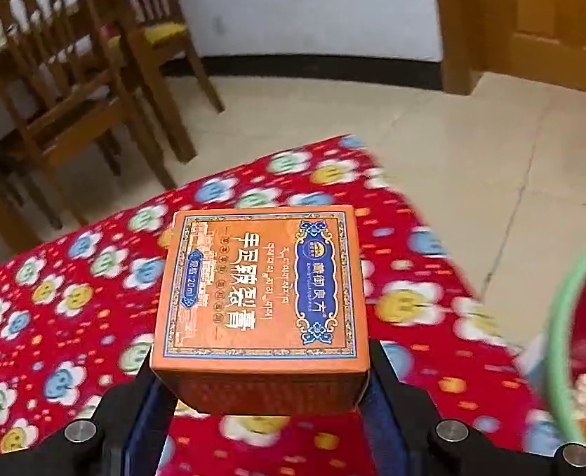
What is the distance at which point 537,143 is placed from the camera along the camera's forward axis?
47.59 inches

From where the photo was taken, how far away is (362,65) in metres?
1.69

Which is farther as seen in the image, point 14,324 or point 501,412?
point 14,324

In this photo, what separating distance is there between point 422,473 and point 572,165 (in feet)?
4.42

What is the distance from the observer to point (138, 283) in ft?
1.11

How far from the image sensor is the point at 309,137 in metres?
1.52

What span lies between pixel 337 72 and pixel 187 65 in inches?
37.45

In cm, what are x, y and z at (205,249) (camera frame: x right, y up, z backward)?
(-2.1, -0.3, -10.3)

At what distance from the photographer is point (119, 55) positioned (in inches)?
50.75

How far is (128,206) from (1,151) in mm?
512

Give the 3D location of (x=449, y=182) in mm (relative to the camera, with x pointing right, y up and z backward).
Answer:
(449, 158, -1182)

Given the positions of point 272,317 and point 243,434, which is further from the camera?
point 243,434

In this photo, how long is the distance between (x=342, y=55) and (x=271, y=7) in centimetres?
39.6

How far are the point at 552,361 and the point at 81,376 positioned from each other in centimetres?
32.5

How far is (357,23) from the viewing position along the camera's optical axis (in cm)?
156.8

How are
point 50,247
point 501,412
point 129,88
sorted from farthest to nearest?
point 129,88 → point 50,247 → point 501,412

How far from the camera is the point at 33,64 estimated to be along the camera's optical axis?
93.4 centimetres

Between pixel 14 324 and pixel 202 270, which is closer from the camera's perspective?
pixel 202 270

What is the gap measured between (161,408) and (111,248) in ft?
1.07

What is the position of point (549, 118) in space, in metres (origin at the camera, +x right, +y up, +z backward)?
(0.900, 0.413, -1.283)

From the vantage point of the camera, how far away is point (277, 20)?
176.6 cm

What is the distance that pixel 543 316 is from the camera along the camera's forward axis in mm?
807

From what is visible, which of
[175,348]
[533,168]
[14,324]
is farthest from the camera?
[533,168]
